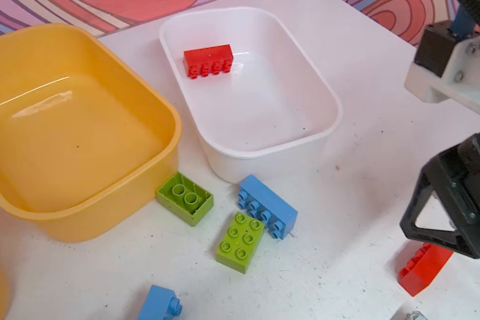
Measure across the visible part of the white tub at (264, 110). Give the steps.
Real span: about 16.4 cm
Opposite edges: (190, 112), (311, 64)
Span in the image = sqrt((311 - 190)^2 + (112 - 64)^2) = 130 px
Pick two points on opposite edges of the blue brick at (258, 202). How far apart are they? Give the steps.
Real span: about 6.6 cm
Opposite edges: (240, 187), (291, 229)
Span in the image = sqrt((291 - 240)^2 + (229 - 187)^2) = 66 px
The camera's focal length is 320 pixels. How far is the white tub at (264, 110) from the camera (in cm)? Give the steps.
Distance from the camera = focal length * real span / span in the image = 320 * 16.4 / 130 = 40.4 cm
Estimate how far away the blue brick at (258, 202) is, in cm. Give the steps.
Distance from the camera = focal length * real span / span in the image = 320 * 6.6 / 66 = 32.0 cm
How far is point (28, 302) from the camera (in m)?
0.272
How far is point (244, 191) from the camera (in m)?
0.325
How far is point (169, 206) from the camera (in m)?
0.323
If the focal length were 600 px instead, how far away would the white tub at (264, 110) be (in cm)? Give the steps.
Distance from the camera = focal length * real span / span in the image = 600 * 16.4 / 130 = 75.7 cm
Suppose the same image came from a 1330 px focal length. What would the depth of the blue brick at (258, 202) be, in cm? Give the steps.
Distance from the camera = focal length * real span / span in the image = 1330 * 6.6 / 66 = 133.0 cm
